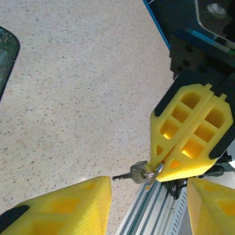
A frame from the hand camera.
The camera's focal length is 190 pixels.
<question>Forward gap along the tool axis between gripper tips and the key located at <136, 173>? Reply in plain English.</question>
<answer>Close to 3.6 centimetres.</answer>
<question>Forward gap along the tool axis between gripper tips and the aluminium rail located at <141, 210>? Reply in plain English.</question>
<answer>Close to 19.4 centimetres.</answer>
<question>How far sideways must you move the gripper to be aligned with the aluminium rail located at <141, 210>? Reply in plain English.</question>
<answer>1.3 centimetres to the left or so.</answer>
